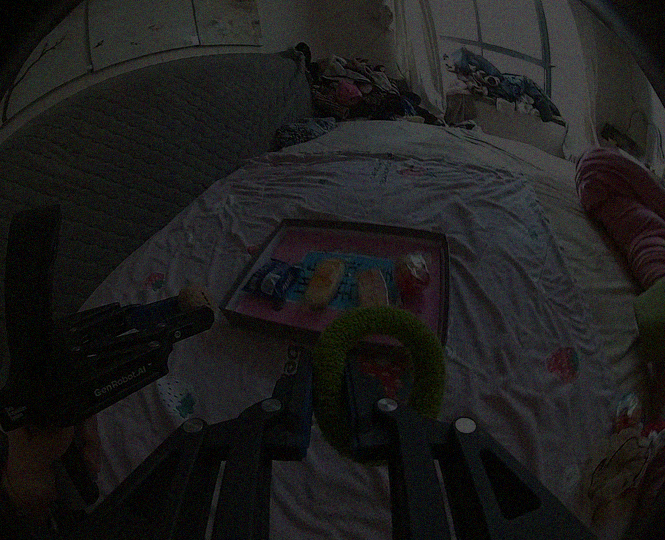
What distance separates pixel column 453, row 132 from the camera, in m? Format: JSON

{"result_m": 1.052}

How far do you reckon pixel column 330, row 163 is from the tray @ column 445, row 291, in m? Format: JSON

{"result_m": 0.596}

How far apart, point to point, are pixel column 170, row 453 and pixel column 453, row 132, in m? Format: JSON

{"result_m": 1.509}

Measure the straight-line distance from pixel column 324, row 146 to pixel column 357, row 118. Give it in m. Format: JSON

{"result_m": 0.766}

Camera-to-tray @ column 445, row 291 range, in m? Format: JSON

{"result_m": 0.331}

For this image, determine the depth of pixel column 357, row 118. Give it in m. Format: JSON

{"result_m": 1.463}

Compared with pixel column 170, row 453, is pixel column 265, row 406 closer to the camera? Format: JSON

{"result": false}

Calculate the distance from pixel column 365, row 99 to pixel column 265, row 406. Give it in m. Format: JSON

{"result_m": 1.902}

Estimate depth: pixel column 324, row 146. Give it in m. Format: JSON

{"result_m": 0.981}

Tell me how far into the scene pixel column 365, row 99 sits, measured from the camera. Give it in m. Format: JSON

{"result_m": 1.384}

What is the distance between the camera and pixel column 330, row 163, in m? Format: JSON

{"result_m": 0.738}

